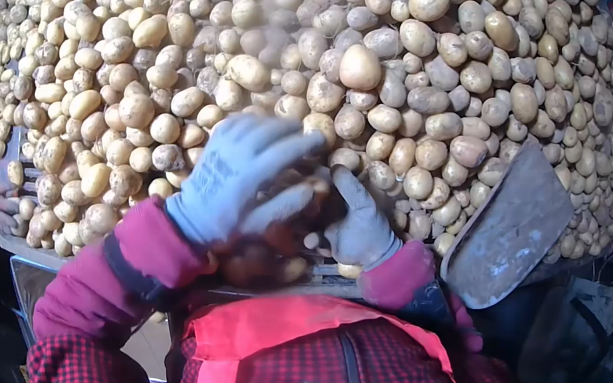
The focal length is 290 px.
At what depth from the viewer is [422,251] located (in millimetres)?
327

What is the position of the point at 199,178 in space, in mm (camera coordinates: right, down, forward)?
(-99, -12, 252)

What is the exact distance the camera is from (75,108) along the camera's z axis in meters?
0.290

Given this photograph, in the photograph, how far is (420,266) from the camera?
32.1 centimetres

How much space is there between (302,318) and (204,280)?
23.4cm

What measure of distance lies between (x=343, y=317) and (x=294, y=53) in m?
0.321

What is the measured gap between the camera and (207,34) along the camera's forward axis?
354 mm

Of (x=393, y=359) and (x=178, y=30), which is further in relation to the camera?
(x=178, y=30)

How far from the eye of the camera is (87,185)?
12.41 inches

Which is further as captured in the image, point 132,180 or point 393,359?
point 132,180

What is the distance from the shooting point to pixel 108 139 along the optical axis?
336mm

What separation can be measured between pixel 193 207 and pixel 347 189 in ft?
0.539

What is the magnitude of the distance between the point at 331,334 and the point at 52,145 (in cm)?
43.8

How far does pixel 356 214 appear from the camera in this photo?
1.056 ft

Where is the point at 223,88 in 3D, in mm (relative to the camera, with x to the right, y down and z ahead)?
(-111, -140, 361)

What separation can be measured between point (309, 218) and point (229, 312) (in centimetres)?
14.9

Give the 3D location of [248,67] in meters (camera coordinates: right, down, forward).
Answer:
(-0.073, -0.162, 0.344)

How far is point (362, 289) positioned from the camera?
0.356 m

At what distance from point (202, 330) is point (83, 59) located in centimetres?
40.5

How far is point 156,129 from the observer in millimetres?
324
